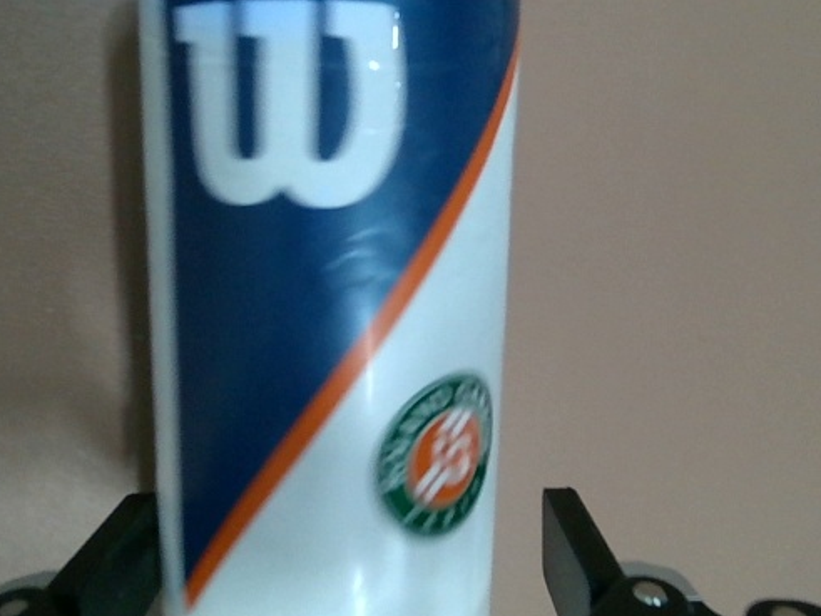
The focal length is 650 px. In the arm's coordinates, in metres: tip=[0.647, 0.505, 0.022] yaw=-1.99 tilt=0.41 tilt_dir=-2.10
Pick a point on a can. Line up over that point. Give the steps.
Can: pixel (331, 5)
Where the gripper would land: (354, 504)
Gap right in the image ≈ -0.016 m
Gap up in the image ≈ 0.110 m
Image right, in the arm's axes = (cos(yaw), sin(yaw)) = (cos(-1.99), sin(-1.99)) = (-0.407, -0.913)
Image up, in the arm's axes = (-sin(yaw), cos(yaw)) = (0.913, -0.407)
Move = gap right * image right + gap up * image up = -0.016 * (-0.407, -0.913) + 0.110 * (0.913, -0.407) = (0.107, -0.030) m
New position = tip + move = (0.647, 0.505) + (0.107, -0.030) = (0.754, 0.475) m
Distance to move = sqrt(0.107^2 + (-0.030)^2) = 0.111 m
Lined up already (within 0.02 m)? 0.111 >= 0.02, so no
